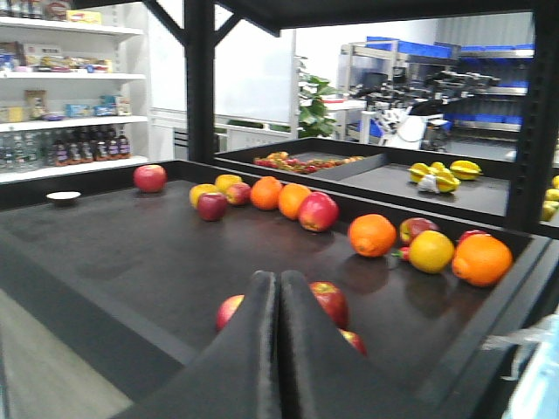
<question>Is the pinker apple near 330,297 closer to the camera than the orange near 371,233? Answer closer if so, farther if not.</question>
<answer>Closer</answer>
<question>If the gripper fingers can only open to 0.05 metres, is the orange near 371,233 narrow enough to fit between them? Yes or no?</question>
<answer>No</answer>
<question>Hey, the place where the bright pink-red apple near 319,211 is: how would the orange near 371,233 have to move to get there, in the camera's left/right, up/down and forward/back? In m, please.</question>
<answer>0.092 metres to the left, 0.039 metres up and 0.141 metres forward</answer>
